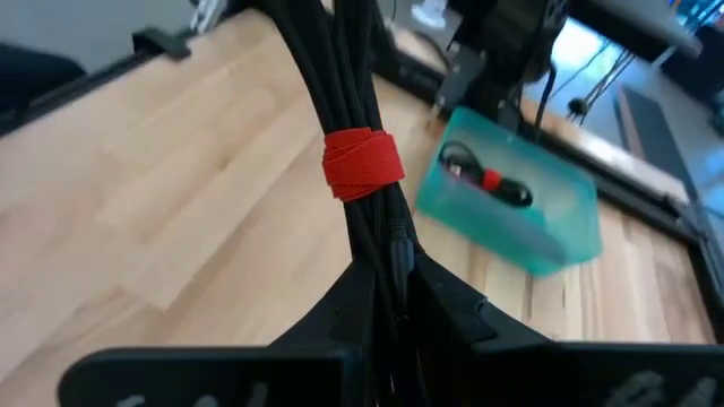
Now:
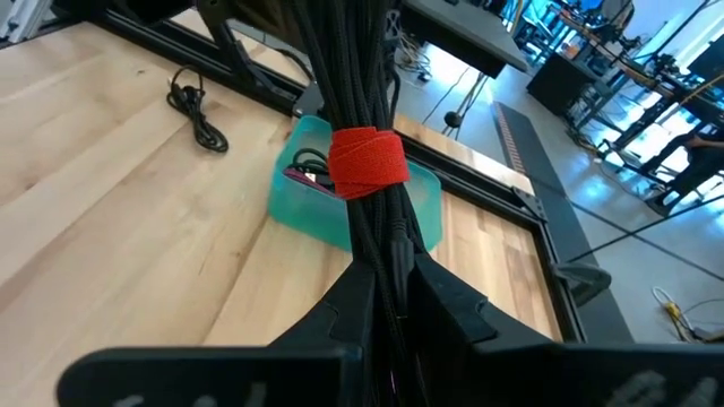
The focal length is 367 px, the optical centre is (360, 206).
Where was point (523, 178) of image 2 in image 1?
[676, 183]
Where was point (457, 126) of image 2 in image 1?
[583, 113]
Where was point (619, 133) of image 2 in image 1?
out of view
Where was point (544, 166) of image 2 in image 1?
[674, 161]
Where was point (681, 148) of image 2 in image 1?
out of view
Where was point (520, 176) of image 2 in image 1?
[674, 182]
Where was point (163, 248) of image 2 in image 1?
[327, 233]
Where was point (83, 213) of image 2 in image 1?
[262, 195]
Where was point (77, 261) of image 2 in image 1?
[262, 240]
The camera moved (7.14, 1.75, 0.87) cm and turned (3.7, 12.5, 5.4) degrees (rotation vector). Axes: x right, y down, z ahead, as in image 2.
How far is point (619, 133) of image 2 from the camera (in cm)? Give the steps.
Same point in image 1: out of view, so can't triangulate
Depth ≈ 455.1 cm
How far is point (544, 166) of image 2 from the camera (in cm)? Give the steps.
Same point in image 1: (674, 161)
Lens distortion: small
With the camera's turn undone = (674, 161) rotated by (-3.7, -12.5, -5.4) degrees = (550, 168)
Shift in x = 550 - 544 = 6 px, too small to triangulate
Depth ≈ 334.3 cm
